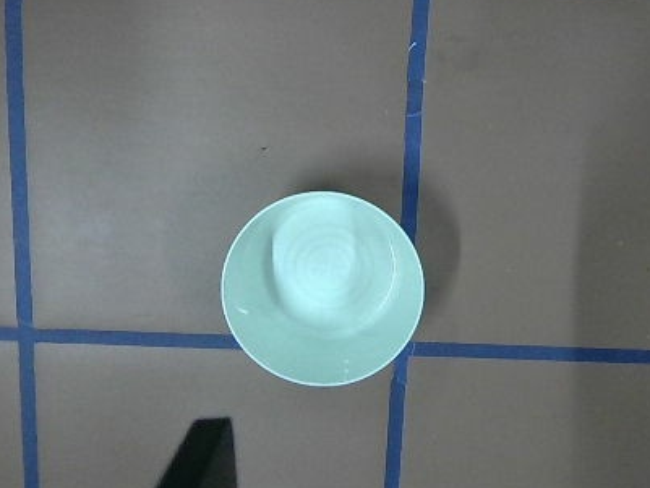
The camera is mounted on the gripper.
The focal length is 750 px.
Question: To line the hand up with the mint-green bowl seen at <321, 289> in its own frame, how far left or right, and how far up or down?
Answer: Left: 6.6 cm and down: 6.3 cm.

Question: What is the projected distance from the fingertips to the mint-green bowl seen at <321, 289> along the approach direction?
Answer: About 32.4 cm.

